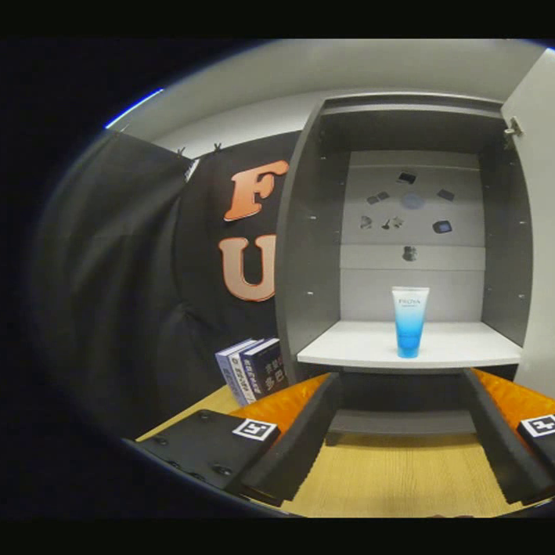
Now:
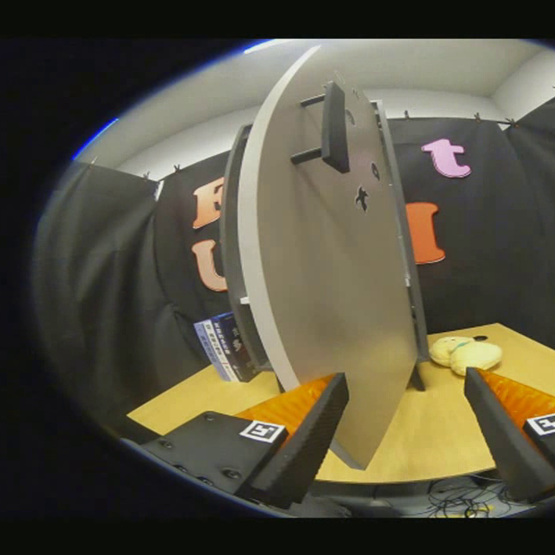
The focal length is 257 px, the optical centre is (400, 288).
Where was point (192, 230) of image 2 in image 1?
[223, 223]
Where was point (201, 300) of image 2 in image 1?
[220, 304]
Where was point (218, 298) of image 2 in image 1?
[242, 307]
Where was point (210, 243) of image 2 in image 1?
[242, 241]
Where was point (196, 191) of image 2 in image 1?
[236, 176]
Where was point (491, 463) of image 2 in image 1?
out of view
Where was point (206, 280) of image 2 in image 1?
[230, 284]
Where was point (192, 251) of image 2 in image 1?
[219, 248]
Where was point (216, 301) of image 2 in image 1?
[239, 309]
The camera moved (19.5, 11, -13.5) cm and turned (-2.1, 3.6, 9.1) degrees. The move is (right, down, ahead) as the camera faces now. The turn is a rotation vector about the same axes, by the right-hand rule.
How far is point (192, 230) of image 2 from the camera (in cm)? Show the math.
Match in image 1: (223, 223)
Lens distortion: too large to triangulate
Depth by eye ≈ 96.0 cm
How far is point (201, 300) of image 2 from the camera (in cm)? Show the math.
Match in image 1: (220, 304)
Lens distortion: too large to triangulate
Depth by eye ≈ 102.1 cm
